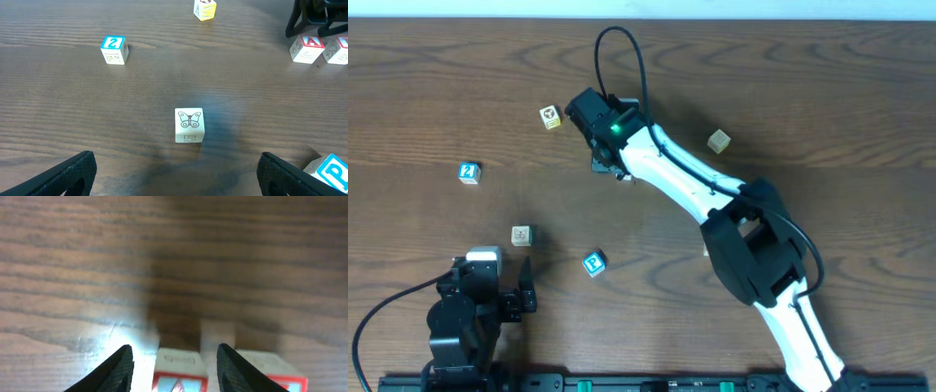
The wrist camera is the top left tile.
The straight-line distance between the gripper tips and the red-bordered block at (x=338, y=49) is 30.5 centimetres.
